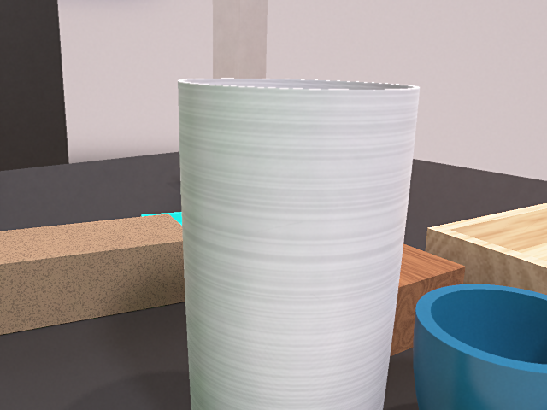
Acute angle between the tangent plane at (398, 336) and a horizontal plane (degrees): 90
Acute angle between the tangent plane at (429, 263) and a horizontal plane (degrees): 0
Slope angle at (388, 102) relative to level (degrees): 90
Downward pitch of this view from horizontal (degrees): 15
